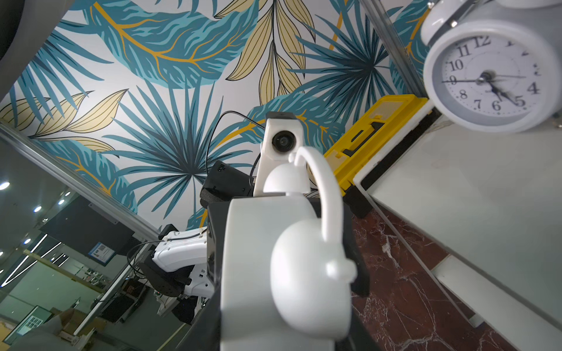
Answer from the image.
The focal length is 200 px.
| jaw tip to the white clock distance (cm) | 19.1 |
